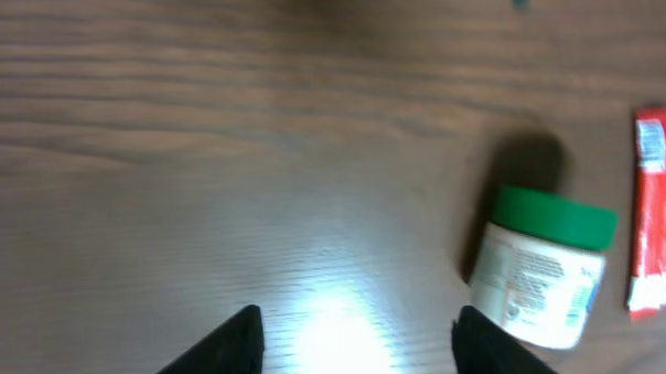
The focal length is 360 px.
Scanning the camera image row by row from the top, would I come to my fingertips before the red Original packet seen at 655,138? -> no
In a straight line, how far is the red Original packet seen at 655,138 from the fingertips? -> 27 cm
